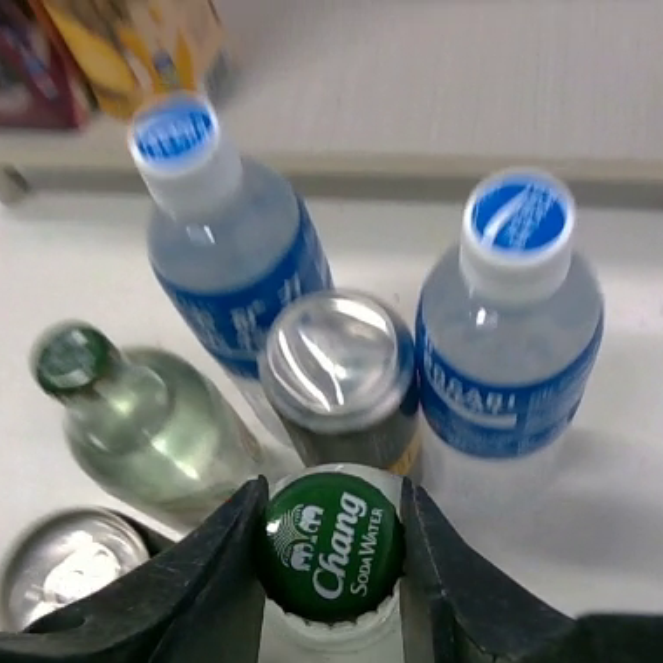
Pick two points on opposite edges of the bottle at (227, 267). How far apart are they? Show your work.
Real size: about 5.8 cm
Edges: (174, 305), (305, 212)
Apparent size = sqrt((305 - 174)^2 + (305 - 212)^2) = 161 px
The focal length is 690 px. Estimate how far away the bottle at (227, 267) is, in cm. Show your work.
Depth = focal length * real size / apparent size = 690 * 5.8 / 161 = 24.9 cm
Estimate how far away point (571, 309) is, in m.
0.206
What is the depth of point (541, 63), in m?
0.382
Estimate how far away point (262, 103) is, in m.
0.400
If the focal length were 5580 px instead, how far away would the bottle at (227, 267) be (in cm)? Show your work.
Depth = focal length * real size / apparent size = 5580 * 5.8 / 161 = 201.0 cm
